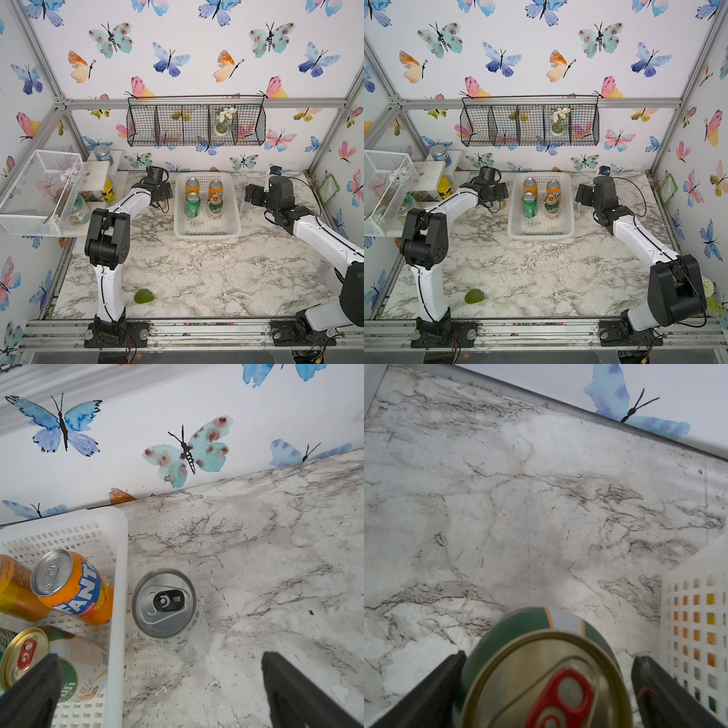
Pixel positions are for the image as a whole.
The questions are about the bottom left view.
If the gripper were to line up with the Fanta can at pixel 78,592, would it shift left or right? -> My answer: left.
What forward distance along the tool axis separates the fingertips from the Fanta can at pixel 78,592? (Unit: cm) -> 13.5 centimetres forward.
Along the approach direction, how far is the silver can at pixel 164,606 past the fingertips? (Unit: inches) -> 2.8 inches in the pointing direction.
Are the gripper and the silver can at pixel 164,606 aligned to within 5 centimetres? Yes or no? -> yes
